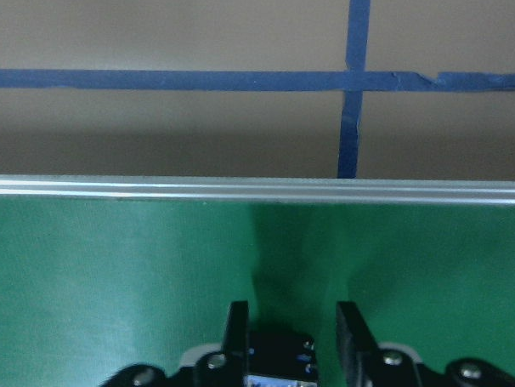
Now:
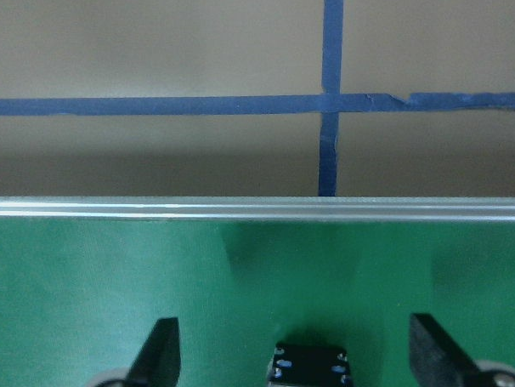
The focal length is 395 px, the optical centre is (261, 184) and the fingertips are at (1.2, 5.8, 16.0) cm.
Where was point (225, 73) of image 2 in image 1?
[242, 46]
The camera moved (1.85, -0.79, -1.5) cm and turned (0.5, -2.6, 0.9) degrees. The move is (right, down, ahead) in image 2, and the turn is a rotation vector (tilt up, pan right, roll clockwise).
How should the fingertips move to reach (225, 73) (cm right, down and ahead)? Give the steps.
Same point in image 1: (242, 46)
Lens distortion: small
Corrected for the turn = (242, 46) rotated by (-0.5, 2.6, -0.9) degrees = (258, 50)
Disparity in x = 258 - 225 = 33 px
Pixels from centre = 258 - 261 = -3 px
Depth = (focal length * move right - pixels from centre * move ahead) / disparity = (395 * 1.85 - (-3) * (-1.5)) / 33 = (730.75 - 4.5) / 33 = 726.25 / 33 = 22.0 cm
Right of the camera = (x - centre x) * depth / focal length = (225 - 261) * 22.0 / 395 = -2.0 cm
Down from the camera = (y - centre y) * depth / focal length = (73 - 184) * 22.0 / 395 = -6.2 cm
From the fingertips = (right, down, depth) - fingertips = (-2.0, -6.2, 22.0) - (1.2, 5.8, 16.0) = (-3.2, -12.0, 6.0) cm
Between the fingers? no
